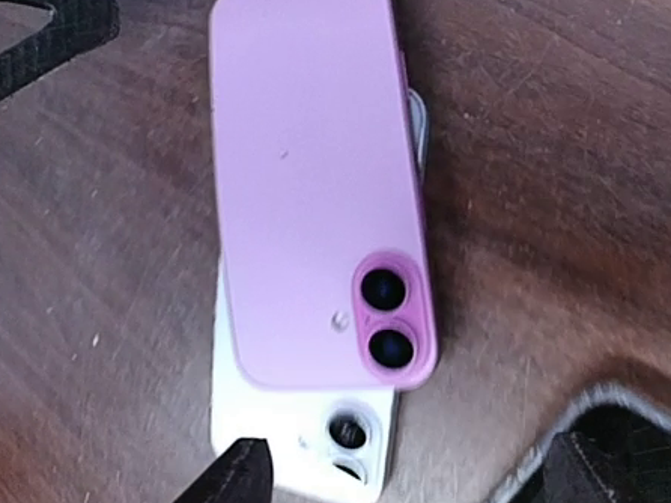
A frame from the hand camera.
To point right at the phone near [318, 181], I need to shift 2.7 cm to the left and 2.7 cm up.
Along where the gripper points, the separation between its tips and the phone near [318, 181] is 8.4 cm.
